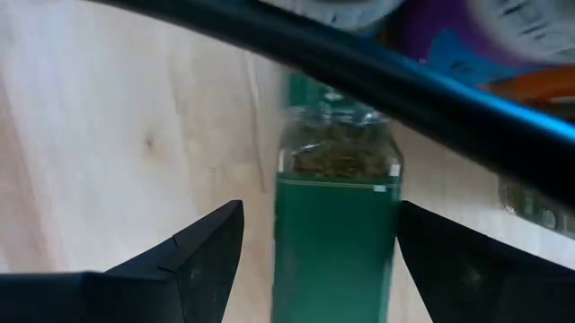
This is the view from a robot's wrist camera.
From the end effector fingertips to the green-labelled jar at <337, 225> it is 12 mm.
